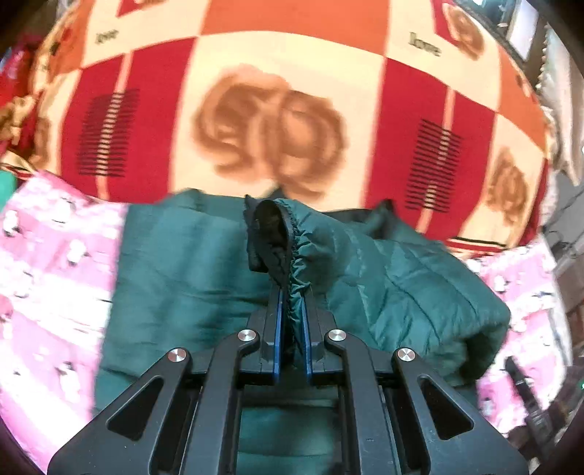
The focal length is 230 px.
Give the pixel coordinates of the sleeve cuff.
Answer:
[288,241]

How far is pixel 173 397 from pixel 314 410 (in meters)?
0.143

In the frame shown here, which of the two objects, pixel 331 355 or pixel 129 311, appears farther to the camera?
pixel 129 311

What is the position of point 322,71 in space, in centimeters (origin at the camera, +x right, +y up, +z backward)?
(4.2, 21.5, -22.8)

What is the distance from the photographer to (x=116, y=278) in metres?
0.151

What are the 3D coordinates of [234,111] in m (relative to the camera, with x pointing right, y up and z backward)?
(-0.070, 0.161, -0.244)

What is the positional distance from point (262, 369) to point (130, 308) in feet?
0.465

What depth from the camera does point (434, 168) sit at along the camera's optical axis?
0.945 feet

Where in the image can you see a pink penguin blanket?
(55, 263)

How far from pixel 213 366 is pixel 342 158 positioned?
0.279m

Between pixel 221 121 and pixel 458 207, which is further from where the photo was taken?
pixel 458 207

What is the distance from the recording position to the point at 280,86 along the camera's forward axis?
0.235 meters

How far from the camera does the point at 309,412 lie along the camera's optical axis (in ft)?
0.463

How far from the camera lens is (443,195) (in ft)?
1.006

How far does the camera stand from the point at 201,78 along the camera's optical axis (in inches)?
8.82

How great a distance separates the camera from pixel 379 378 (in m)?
0.063

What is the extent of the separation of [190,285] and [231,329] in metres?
0.049

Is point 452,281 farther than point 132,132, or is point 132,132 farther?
point 132,132

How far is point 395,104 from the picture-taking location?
0.810ft

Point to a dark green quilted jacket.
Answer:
(402, 278)
